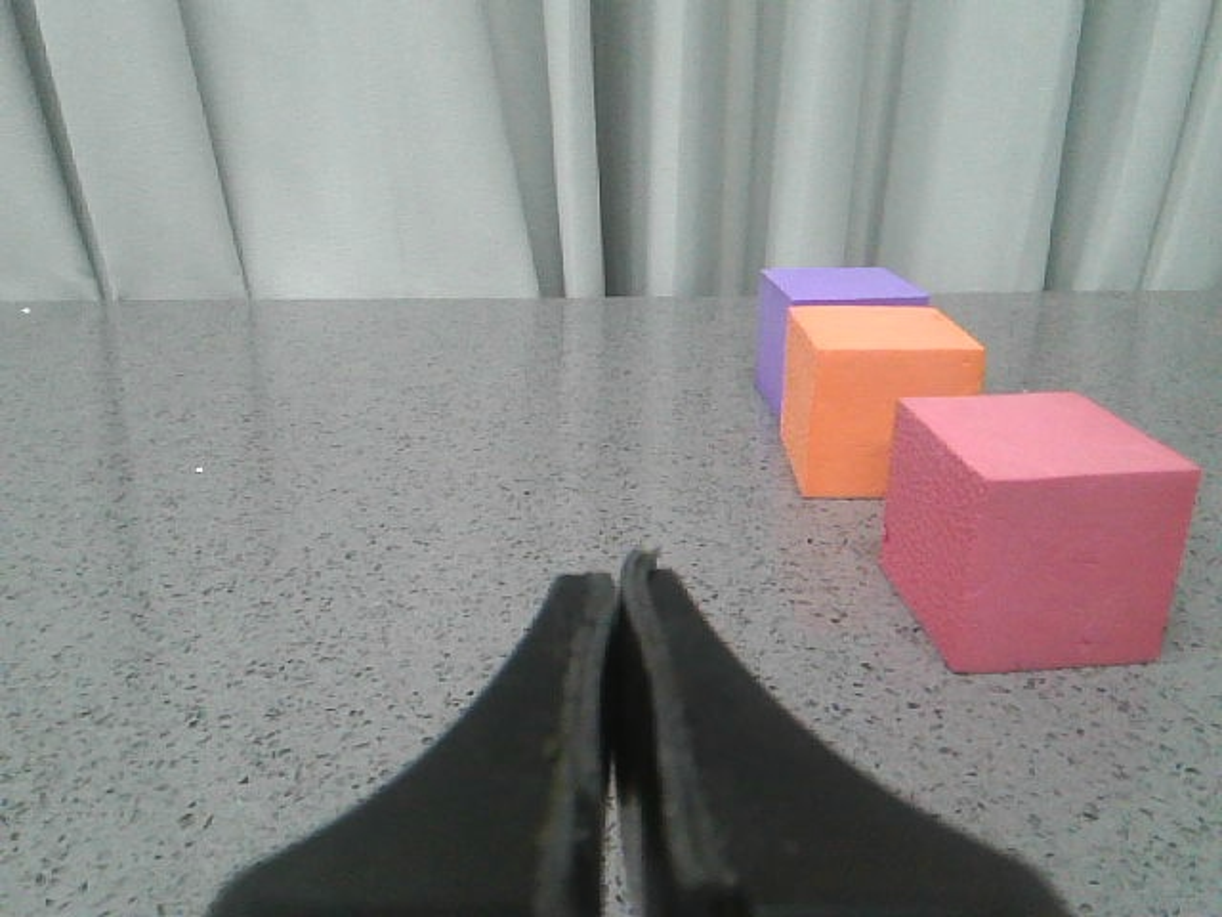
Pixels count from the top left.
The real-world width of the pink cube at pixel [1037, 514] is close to 82 mm.
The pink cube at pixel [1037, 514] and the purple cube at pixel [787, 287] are 206 mm apart.
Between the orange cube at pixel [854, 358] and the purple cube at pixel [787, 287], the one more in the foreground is the orange cube.
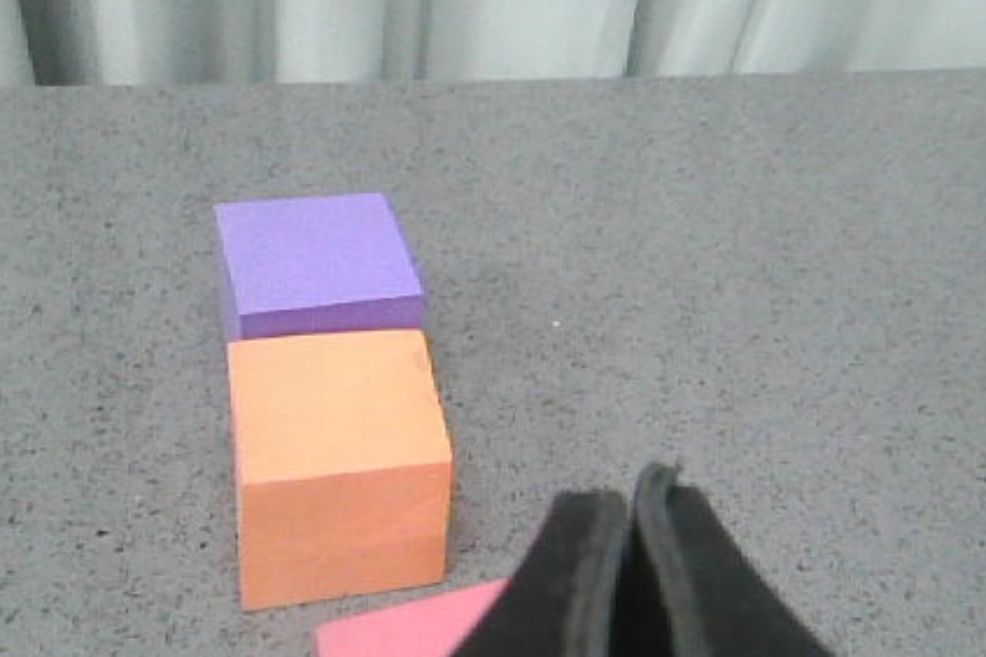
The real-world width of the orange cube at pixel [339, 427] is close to 59 mm.
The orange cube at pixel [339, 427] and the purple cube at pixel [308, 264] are 77 mm apart.
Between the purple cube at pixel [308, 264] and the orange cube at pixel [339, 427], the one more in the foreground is the orange cube.
